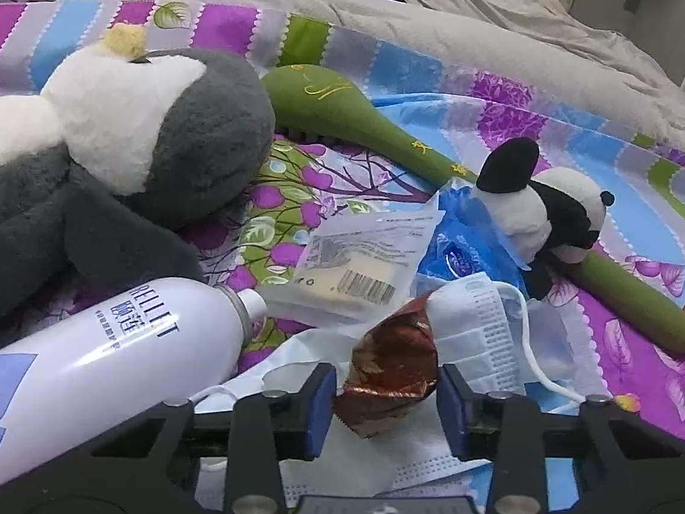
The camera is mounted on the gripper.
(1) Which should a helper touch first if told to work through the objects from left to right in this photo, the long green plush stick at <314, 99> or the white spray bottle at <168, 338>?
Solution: The white spray bottle
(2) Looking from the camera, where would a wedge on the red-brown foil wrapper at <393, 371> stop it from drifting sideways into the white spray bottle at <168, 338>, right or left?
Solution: Left
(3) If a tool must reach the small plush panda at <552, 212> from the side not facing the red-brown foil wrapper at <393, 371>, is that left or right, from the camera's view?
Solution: Right
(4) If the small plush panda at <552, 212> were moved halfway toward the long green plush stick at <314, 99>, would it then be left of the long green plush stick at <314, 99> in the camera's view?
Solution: No
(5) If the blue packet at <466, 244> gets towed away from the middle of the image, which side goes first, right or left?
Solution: Right
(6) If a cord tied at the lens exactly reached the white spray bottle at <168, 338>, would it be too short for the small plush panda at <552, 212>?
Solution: Yes
